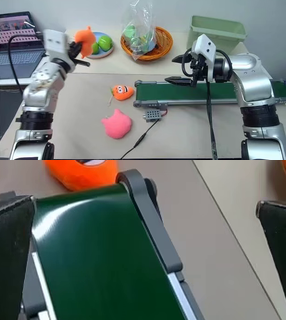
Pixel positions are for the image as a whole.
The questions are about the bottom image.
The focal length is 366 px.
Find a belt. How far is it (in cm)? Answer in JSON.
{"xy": [100, 264], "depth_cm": 25.7}
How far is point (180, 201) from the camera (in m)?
0.375
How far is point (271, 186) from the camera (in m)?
0.404
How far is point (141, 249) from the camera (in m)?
0.268
